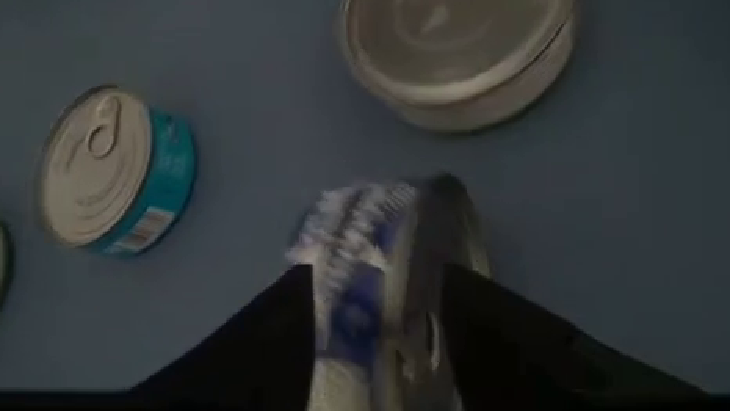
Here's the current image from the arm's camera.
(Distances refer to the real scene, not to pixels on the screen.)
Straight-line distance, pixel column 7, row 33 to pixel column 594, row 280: 0.438 m.
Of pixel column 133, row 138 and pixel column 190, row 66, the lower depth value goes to pixel column 133, row 138.
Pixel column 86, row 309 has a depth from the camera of 0.264 m.
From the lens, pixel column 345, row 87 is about 0.231 m away.
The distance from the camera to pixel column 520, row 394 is 0.072 m.
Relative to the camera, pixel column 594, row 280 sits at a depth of 0.173 m.
